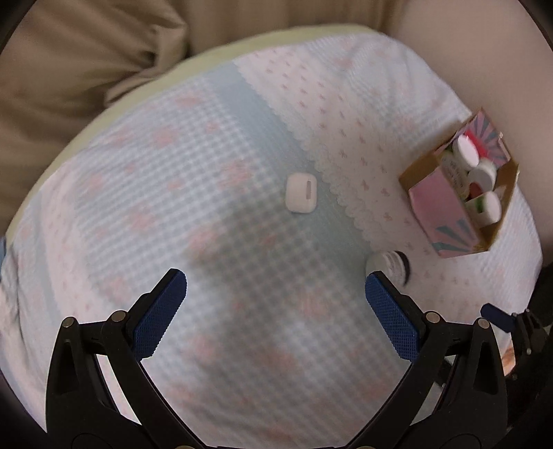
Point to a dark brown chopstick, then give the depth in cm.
I can't find the dark brown chopstick in this picture.
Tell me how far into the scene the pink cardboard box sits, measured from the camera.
24.1 cm
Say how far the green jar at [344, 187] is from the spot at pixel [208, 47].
I can't tell, because I don't see any green jar.
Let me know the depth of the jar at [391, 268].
22.5 cm
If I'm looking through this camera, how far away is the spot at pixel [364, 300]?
25.6 cm
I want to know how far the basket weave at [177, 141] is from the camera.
The camera can't see the basket weave from here.
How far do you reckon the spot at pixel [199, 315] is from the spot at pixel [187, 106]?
35.5 cm
